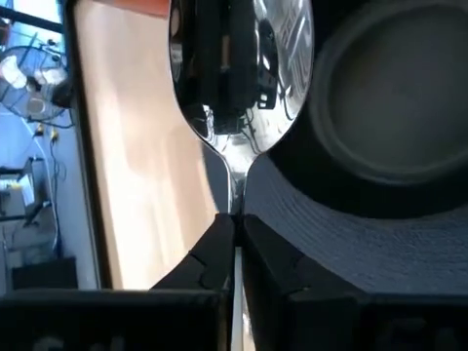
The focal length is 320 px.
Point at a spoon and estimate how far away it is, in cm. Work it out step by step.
Pixel: (239, 39)
Edge pixels: (180, 108), (300, 108)
Size in pixels = 300 - 180 = 120 px
Actual size ≈ 4.3 cm
Distance = focal length × actual size / size in pixels = 320 × 4.3 / 120 = 11.5 cm
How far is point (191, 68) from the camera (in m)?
0.115
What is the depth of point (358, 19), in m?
0.212
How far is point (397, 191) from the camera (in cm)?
20.8
